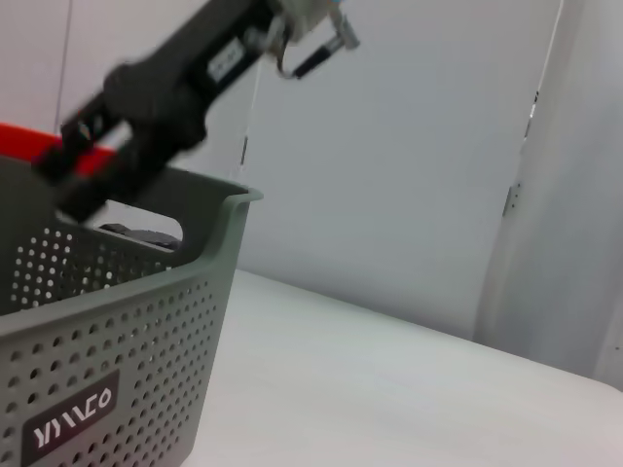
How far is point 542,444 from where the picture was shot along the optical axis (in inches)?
21.74

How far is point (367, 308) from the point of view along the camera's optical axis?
0.876m

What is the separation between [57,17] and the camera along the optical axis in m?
0.521

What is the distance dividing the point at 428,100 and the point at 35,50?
0.507m

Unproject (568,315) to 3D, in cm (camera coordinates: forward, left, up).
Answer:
(85.9, -37.8, -11.3)

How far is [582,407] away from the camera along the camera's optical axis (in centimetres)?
65.7

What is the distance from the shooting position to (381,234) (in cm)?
85.9

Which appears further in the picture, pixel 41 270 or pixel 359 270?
pixel 359 270

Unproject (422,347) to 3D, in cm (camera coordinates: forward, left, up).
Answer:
(73.6, -14.5, -13.7)

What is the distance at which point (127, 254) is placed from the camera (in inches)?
17.88

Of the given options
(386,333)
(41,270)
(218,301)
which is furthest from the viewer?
(386,333)

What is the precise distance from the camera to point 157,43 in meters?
0.656

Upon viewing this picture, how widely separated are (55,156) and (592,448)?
0.535 m

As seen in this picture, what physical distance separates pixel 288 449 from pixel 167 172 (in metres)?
0.227

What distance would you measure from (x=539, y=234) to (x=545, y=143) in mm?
127

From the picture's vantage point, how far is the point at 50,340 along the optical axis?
0.749 feet

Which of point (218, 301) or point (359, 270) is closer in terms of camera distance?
point (218, 301)

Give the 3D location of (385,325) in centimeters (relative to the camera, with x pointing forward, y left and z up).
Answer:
(79.2, -10.7, -11.8)

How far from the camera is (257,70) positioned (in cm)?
87.3

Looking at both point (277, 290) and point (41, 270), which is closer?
point (41, 270)

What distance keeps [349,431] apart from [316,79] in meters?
0.528

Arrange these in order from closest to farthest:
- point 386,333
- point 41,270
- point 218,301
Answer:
point 218,301 → point 41,270 → point 386,333

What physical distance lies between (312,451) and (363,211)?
46.0cm
